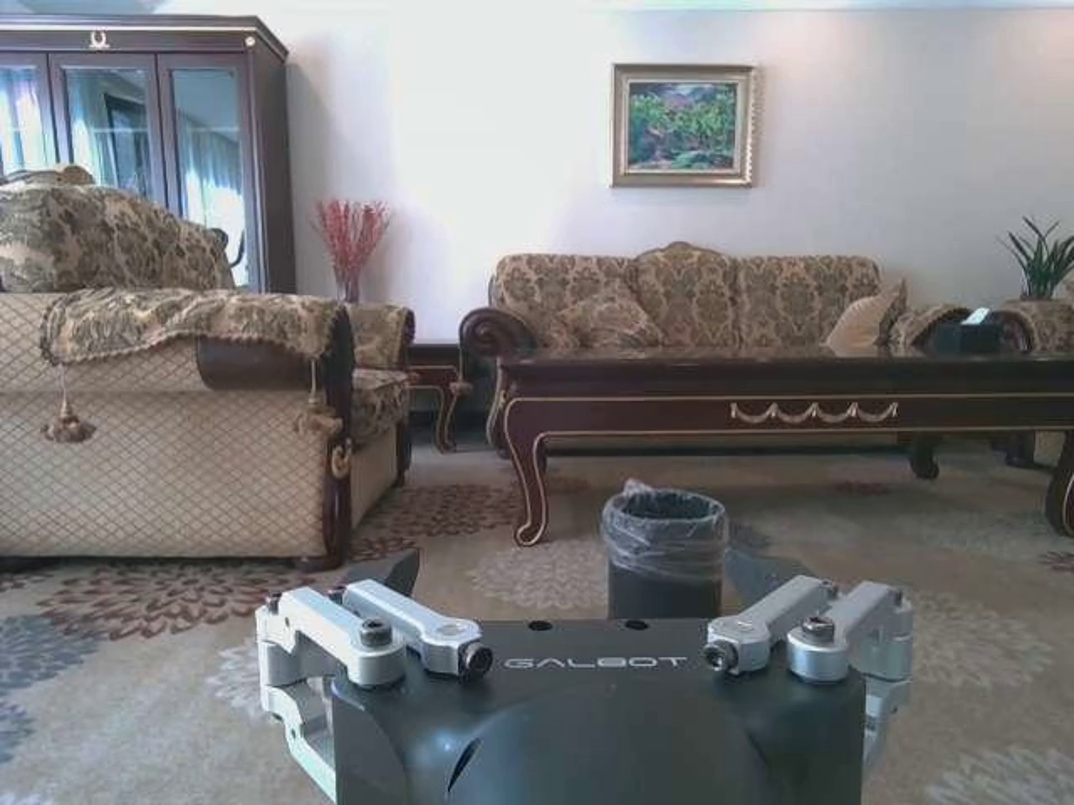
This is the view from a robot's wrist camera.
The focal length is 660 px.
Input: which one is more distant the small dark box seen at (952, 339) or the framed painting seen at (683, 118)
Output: framed painting
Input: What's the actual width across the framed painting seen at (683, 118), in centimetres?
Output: 78.8
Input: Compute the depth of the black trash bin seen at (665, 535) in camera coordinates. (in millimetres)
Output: 1153
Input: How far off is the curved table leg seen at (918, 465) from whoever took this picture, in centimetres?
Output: 253.1
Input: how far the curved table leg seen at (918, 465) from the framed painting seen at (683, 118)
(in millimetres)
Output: 2237
